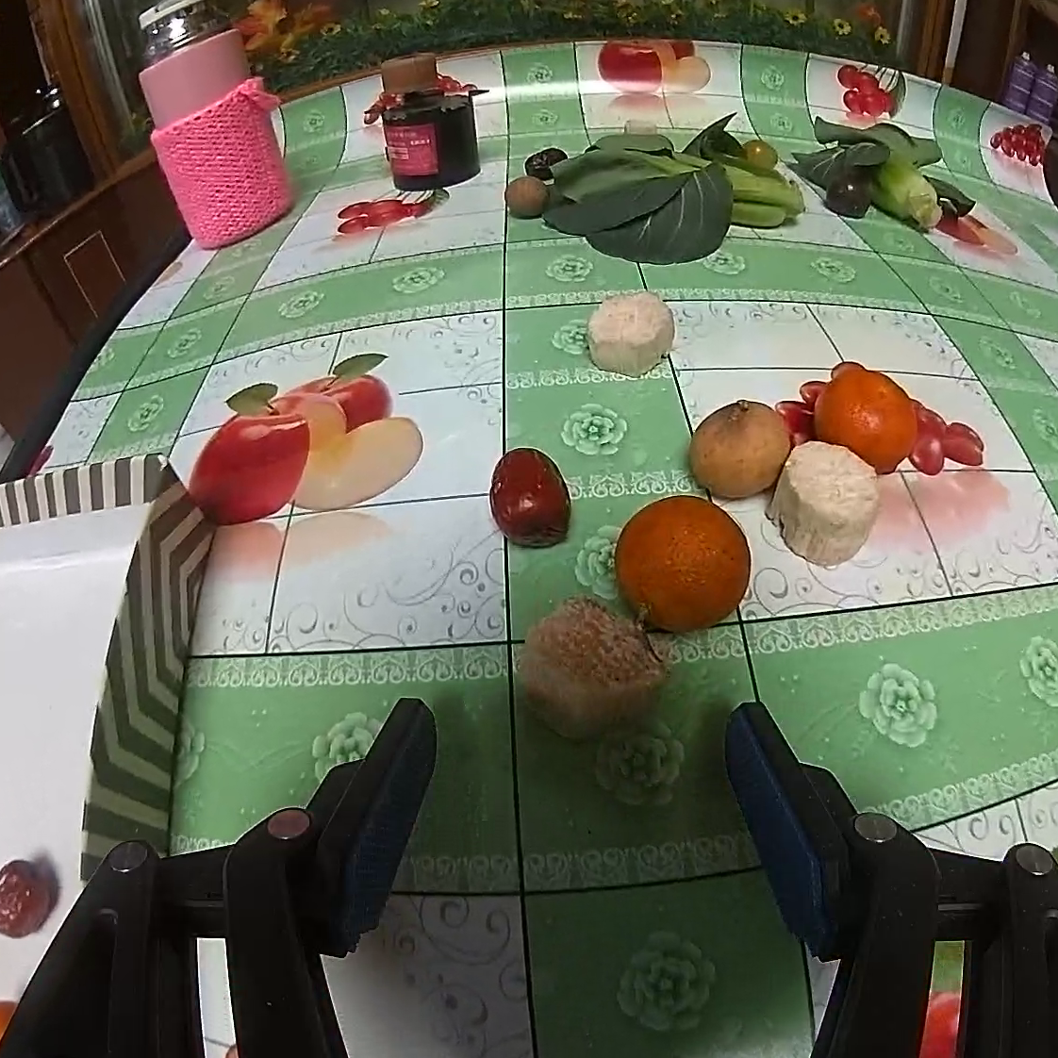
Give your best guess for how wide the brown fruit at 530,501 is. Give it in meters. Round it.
It measures about 0.02 meters.
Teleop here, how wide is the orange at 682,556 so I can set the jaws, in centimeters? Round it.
Close to 3 centimeters.
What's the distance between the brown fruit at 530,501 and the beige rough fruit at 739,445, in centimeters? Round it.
Around 6 centimeters.
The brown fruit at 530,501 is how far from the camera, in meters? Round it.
I'd say 0.15 meters.
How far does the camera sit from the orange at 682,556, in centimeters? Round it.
It's about 12 centimeters away.
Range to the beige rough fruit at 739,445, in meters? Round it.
Close to 0.15 meters.
